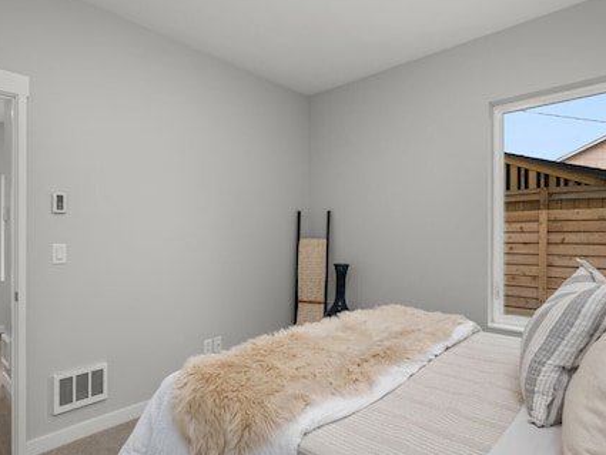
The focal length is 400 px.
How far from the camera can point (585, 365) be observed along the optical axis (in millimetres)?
1053

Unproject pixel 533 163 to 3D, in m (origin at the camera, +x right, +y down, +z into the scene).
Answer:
(1.63, -0.45, 2.93)

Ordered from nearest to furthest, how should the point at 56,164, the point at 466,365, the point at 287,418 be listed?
the point at 287,418 → the point at 466,365 → the point at 56,164

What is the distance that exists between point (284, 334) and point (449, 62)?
2438 mm

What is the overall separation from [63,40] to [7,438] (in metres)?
2.44

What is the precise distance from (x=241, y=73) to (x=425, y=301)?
2.43m

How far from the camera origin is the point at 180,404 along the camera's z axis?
131 centimetres

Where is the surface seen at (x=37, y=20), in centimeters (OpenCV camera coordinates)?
(-152, -118, 226)

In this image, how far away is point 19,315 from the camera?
2137mm

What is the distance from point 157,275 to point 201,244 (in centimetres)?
43

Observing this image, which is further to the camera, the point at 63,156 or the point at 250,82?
the point at 250,82

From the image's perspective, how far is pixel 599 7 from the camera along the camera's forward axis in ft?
8.21

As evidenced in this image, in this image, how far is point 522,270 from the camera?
9.66ft

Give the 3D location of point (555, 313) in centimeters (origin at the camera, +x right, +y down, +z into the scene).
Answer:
(82, 28, 133)

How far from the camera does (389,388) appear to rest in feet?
4.74

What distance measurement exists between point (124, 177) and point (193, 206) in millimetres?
560

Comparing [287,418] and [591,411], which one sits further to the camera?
[287,418]

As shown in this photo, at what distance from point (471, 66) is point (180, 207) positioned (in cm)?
237

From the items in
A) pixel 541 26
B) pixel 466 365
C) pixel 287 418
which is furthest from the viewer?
pixel 541 26

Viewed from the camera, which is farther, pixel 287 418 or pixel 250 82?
pixel 250 82

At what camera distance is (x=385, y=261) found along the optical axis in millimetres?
3453

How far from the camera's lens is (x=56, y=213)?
230cm

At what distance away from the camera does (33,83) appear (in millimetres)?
2223
